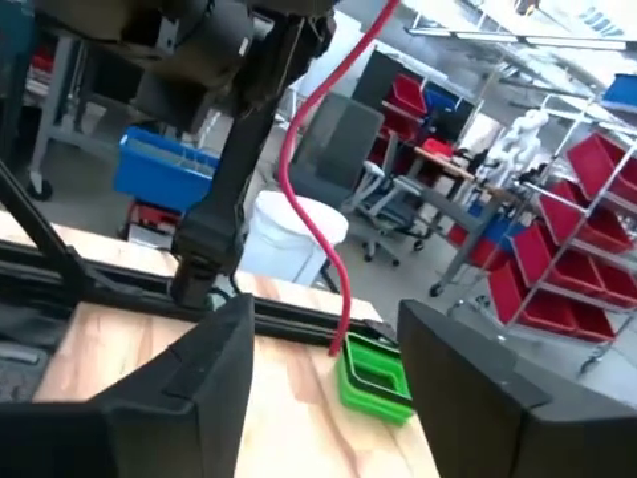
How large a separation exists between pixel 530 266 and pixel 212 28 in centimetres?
311.2

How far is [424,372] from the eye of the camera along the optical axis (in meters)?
0.090

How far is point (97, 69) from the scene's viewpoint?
2.869m

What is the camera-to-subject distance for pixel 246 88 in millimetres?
236

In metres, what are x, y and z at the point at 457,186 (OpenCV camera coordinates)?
(1.305, -0.495, 4.173)

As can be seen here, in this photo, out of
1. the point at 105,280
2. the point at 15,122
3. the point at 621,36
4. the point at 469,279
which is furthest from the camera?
the point at 621,36

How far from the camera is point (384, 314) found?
283.4cm

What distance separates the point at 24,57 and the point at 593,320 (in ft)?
12.730

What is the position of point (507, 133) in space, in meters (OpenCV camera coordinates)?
(1.387, -0.777, 3.265)

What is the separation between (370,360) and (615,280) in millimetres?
3206

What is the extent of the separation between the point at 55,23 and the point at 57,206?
2318 millimetres

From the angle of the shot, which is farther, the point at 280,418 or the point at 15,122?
the point at 15,122

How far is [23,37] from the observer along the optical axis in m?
1.785

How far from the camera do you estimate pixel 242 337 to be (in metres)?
0.084

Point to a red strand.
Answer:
(301, 213)

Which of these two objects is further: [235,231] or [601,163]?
[601,163]

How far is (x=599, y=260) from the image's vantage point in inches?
120.90

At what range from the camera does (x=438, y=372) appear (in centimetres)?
8.4
